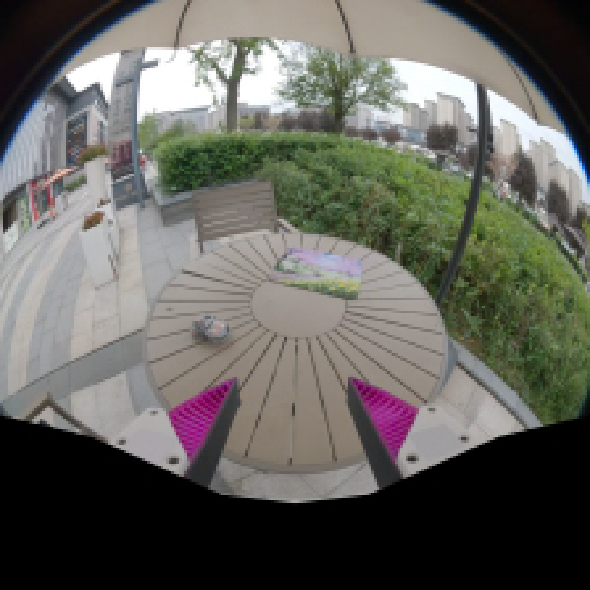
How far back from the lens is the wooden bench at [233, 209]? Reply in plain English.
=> Roughly 1.255 m.
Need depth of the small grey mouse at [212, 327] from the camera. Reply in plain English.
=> It's about 0.493 m away.
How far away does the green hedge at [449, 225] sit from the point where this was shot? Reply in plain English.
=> Roughly 1.444 m from the viewpoint.
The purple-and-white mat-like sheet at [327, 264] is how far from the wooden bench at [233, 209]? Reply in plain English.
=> I'd say 0.796 m.
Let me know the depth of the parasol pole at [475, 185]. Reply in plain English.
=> Its depth is about 0.687 m.
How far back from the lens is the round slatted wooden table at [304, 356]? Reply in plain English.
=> 0.479 m or so.
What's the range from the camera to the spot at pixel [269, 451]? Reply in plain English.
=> About 0.317 m.
